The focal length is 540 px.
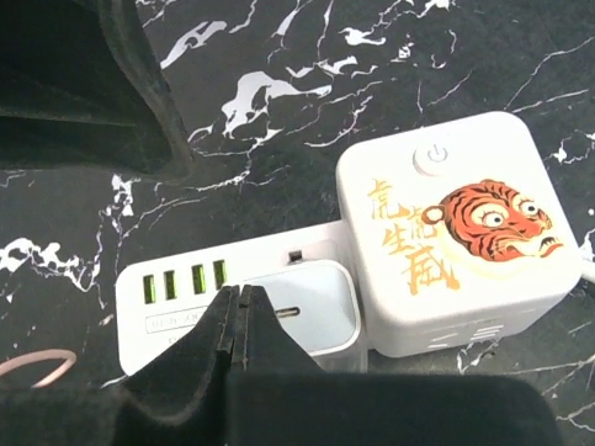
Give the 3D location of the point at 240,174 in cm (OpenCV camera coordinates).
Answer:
(-2.8, -2.4, 26.3)

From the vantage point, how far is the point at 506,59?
0.854 feet

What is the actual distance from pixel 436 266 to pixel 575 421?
4.54 inches

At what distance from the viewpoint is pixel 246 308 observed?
121mm

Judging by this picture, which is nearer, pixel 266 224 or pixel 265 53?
pixel 266 224

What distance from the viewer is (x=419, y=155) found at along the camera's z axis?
6.01 inches

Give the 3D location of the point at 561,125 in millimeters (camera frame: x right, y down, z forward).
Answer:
(118, -44, 246)

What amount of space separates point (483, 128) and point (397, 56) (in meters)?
0.127

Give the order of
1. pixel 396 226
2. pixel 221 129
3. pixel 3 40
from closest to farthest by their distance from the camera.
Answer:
pixel 3 40, pixel 396 226, pixel 221 129

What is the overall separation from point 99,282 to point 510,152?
0.194 metres

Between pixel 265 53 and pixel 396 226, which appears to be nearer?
pixel 396 226

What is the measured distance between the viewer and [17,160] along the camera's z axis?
0.131 meters

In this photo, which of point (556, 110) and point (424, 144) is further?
point (556, 110)

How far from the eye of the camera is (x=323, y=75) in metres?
0.273

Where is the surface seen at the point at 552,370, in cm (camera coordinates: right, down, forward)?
(10.0, 5.8, 21.4)

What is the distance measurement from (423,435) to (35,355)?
0.260 metres

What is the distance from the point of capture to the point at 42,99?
11.8 cm

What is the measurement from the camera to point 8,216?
0.910 feet

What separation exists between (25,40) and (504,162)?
12.3 centimetres

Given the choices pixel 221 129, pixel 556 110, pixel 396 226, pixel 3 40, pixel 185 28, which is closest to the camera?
pixel 3 40

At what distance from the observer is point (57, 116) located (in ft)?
0.398

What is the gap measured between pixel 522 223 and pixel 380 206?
0.122ft

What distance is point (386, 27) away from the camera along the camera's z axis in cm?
27.7
